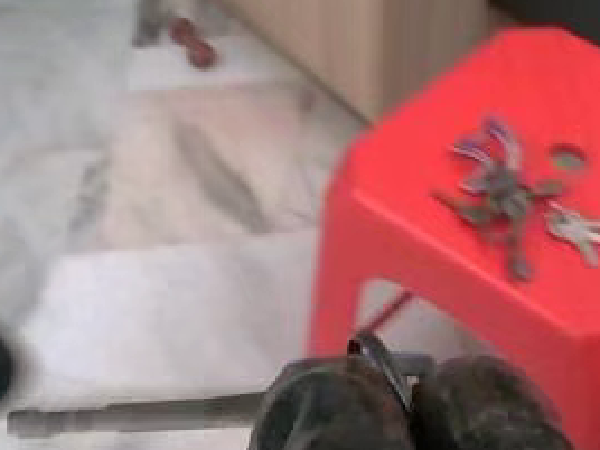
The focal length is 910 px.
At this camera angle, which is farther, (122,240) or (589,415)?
(122,240)

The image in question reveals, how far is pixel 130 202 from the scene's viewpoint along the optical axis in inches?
49.42

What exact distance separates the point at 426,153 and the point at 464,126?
0.137 feet

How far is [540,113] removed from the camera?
681 millimetres

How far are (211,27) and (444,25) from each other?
0.49 meters

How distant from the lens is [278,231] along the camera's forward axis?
1207 millimetres

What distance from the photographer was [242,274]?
1.16m

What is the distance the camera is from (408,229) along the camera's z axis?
2.001 ft

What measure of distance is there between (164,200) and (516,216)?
2.396 feet

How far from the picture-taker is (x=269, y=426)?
0.08m

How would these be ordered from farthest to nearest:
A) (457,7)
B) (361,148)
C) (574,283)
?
(457,7), (361,148), (574,283)

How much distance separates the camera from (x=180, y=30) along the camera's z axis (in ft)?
4.87

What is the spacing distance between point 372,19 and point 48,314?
53.0cm

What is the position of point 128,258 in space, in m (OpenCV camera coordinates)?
(-0.220, 0.046, 1.188)

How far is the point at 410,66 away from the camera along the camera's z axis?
1.15m

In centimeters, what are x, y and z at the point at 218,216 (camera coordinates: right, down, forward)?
(-10.8, -0.9, 123.1)

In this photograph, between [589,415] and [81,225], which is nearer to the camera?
[589,415]

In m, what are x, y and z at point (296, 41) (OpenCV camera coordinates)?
(-0.003, -0.249, 1.282)

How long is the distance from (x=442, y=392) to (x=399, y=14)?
1.04 meters

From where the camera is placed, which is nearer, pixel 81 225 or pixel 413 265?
pixel 413 265

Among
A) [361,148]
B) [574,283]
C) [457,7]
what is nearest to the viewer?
[574,283]

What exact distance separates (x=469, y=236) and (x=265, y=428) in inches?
21.08

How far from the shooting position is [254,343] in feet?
3.56
